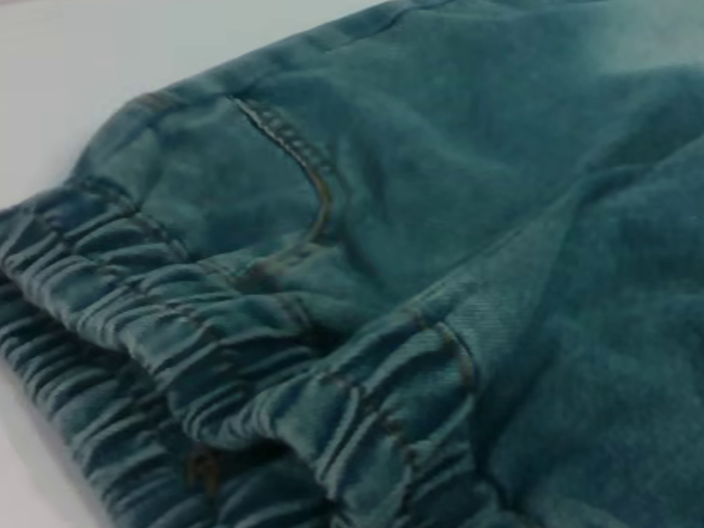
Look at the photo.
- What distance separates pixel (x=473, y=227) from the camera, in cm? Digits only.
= 31.1
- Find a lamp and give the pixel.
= No lamp in this image.
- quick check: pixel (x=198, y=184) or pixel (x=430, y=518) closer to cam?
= pixel (x=430, y=518)
